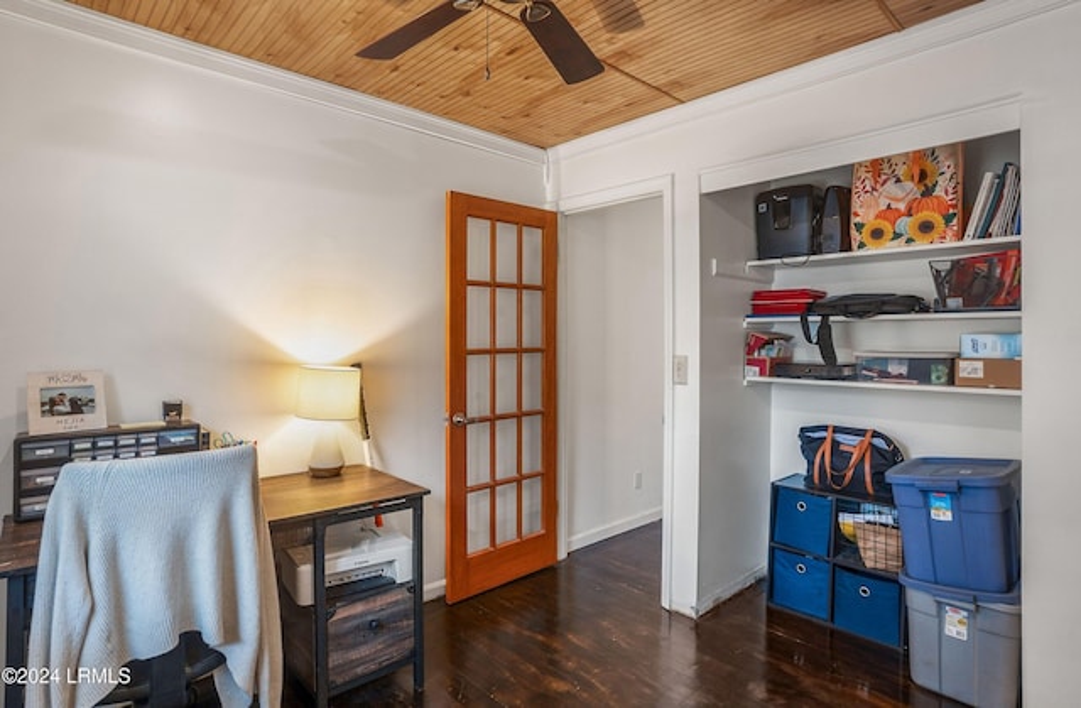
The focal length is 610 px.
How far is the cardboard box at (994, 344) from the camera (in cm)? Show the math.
Edges: (959, 345), (1021, 345)
Real span ~ 24.2 cm
Span in the image = 1021 - 959 = 62 px
Depth = focal length * real span / span in the image = 610 * 24.2 / 62 = 238.1 cm
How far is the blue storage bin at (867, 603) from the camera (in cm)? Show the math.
Edges: (836, 567), (900, 646)
Real span ~ 45.0 cm
Span in the image = sqrt((900 - 836)**2 + (646 - 567)**2) = 102 px
Depth = focal length * real span / span in the image = 610 * 45.0 / 102 = 269.1 cm
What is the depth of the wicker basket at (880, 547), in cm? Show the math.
Edges: (877, 522), (877, 571)
Real span ~ 20.8 cm
Span in the image = 571 - 522 = 49 px
Depth = focal length * real span / span in the image = 610 * 20.8 / 49 = 258.9 cm
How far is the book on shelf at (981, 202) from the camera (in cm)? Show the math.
Edges: (993, 172), (966, 240)
Real span ~ 28.2 cm
Span in the image = sqrt((993 - 966)**2 + (240 - 172)**2) = 73 px
Depth = focal length * real span / span in the image = 610 * 28.2 / 73 = 235.6 cm
